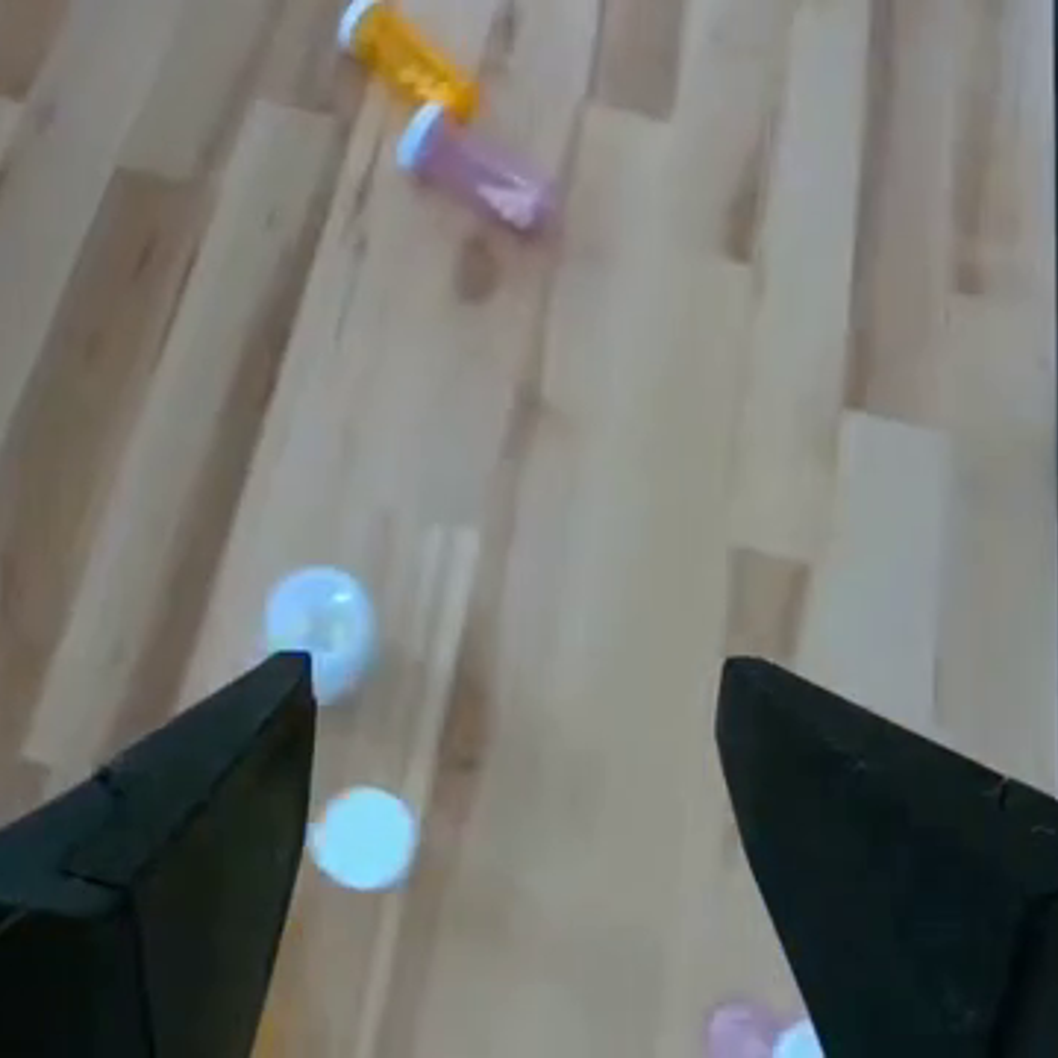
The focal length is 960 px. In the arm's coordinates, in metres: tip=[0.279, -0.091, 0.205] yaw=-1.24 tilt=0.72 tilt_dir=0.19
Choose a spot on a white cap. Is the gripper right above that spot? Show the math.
White cap: at (362, 836)
Where the gripper would land: (407, 829)
Gap right in the image ~ -0.016 m
Gap up in the image ~ -0.006 m
Image right, in the arm's axes = (cos(yaw), sin(yaw)) = (cos(-1.24), sin(-1.24)) = (0.325, -0.946)
Image up, in the arm's axes = (-sin(yaw), cos(yaw)) = (0.946, 0.325)
Move = gap right * image right + gap up * image up = -0.016 * (0.325, -0.946) + (-0.006) * (0.946, 0.325) = (-0.011, 0.013) m
New position = tip + move = (0.279, -0.091) + (-0.011, 0.013) = (0.268, -0.078) m
Distance to move = sqrt((-0.011)**2 + 0.013**2) = 0.017 m
Lined up (within 0.02 m)? 0.017 < 0.02, so yes
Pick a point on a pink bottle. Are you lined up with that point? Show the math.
Pink bottle: at (448, 157)
Where the gripper would land: (407, 829)
Gap right in the image ~ 0.012 m
Gap up in the image ~ 0.265 m
Image right, in the arm's axes = (cos(yaw), sin(yaw)) = (cos(-1.24), sin(-1.24)) = (0.325, -0.946)
Image up, in the arm's axes = (-sin(yaw), cos(yaw)) = (0.946, 0.325)
Move = gap right * image right + gap up * image up = 0.012 * (0.325, -0.946) + 0.265 * (0.946, 0.325) = (0.255, 0.075) m
New position = tip + move = (0.279, -0.091) + (0.255, 0.075) = (0.534, -0.016) m
Distance to move = sqrt(0.255**2 + 0.075**2) = 0.266 m
Lined up (within 0.02 m)? 0.266 >= 0.02, so no
